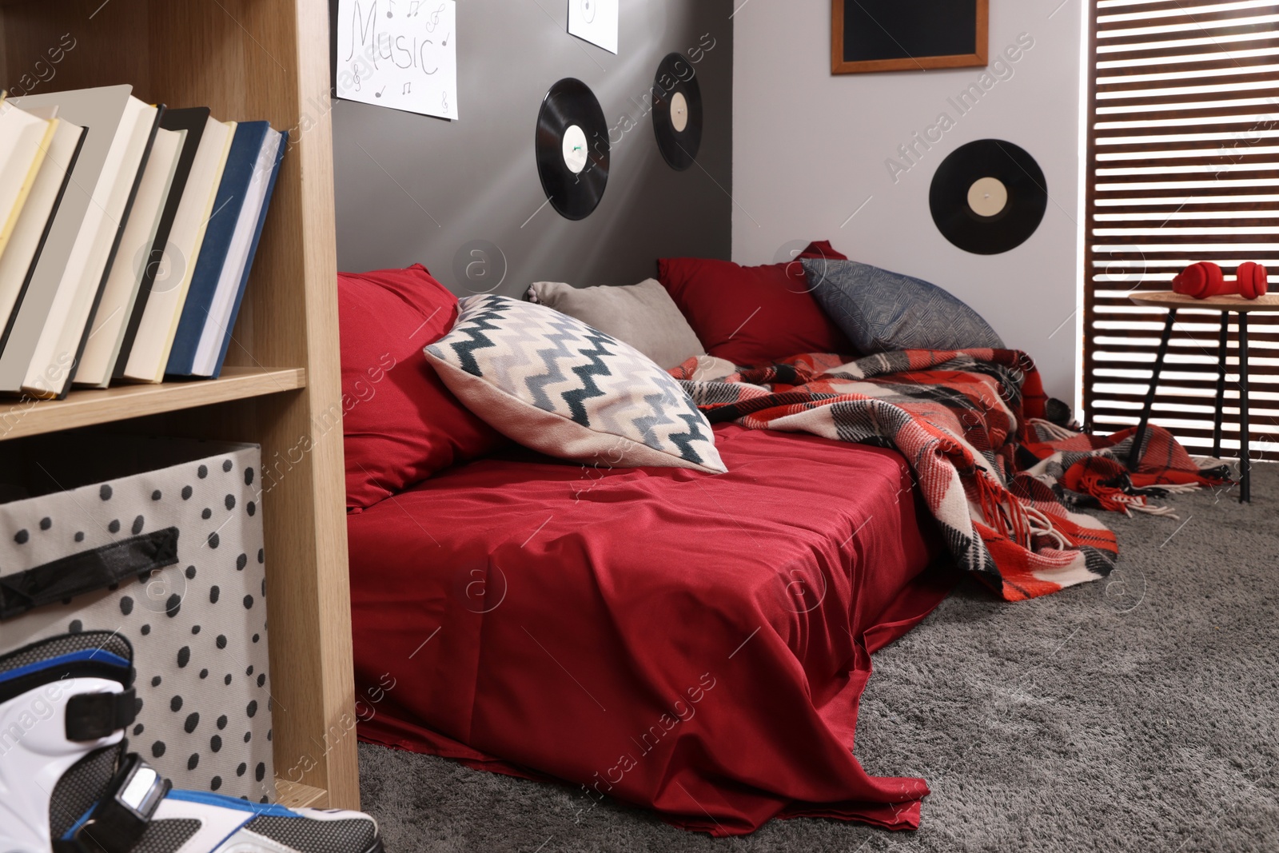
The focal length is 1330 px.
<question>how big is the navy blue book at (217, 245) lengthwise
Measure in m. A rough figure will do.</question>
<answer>0.2 metres</answer>
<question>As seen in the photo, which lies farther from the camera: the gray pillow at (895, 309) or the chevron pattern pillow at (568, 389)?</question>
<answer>The gray pillow</answer>
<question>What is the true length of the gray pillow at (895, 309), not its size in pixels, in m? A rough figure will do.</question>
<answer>0.5 metres</answer>
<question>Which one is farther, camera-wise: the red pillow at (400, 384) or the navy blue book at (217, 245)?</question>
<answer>The red pillow</answer>
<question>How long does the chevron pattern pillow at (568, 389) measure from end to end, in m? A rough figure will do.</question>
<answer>0.4 metres</answer>
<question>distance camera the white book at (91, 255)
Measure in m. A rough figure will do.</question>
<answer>1.1 metres</answer>
